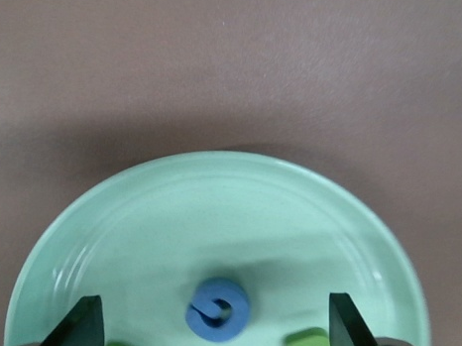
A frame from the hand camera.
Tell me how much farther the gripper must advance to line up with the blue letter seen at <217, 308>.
2.5cm
